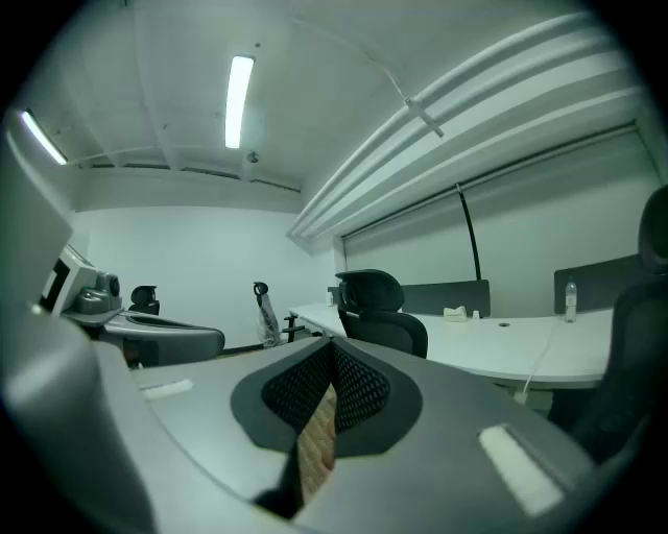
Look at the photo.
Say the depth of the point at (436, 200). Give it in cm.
I'd say 121.2 centimetres.
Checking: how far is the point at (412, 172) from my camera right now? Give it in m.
Looks like 1.173 metres.
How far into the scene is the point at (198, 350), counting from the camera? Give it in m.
Estimated at 0.097 metres.
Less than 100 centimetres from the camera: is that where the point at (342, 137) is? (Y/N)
N
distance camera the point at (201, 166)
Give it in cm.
Around 208.5 centimetres.
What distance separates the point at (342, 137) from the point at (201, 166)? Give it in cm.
Roughly 251.2 centimetres.
